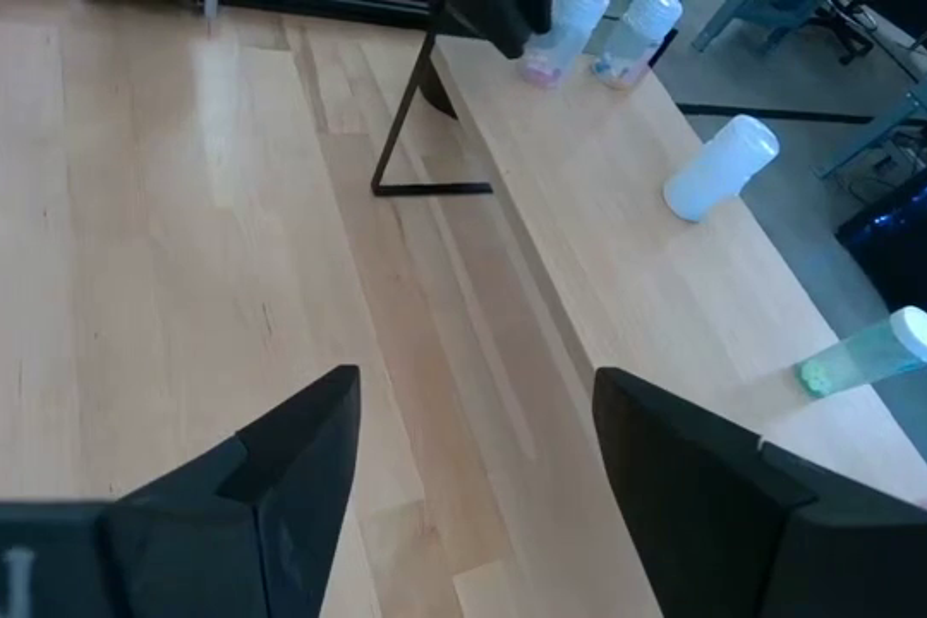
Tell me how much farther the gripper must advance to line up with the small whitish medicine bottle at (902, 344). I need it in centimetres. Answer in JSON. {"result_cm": 14.6}
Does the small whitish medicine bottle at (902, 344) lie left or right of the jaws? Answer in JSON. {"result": "right"}
